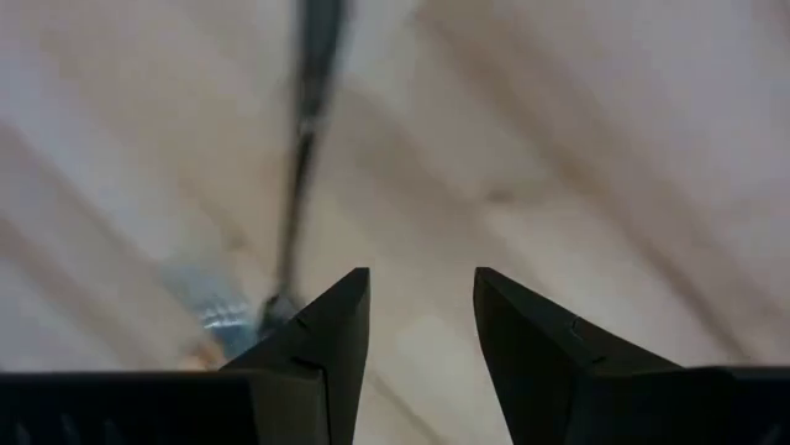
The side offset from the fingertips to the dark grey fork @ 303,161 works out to 0.050m left.
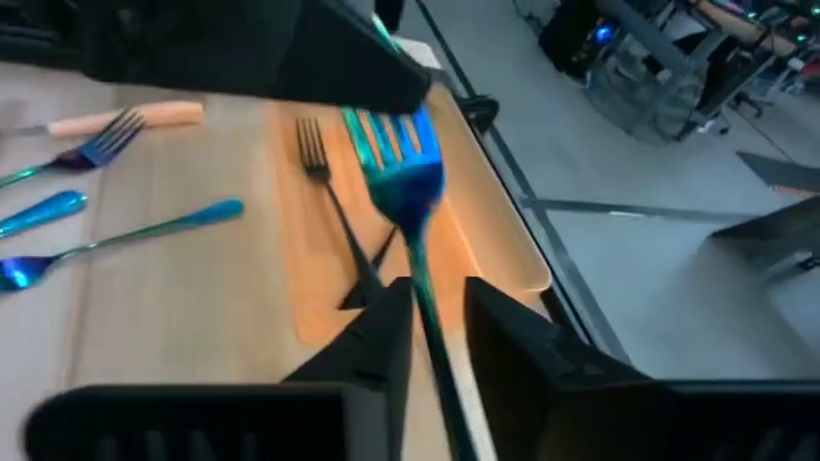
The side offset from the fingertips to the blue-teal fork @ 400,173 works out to 0.013m left.
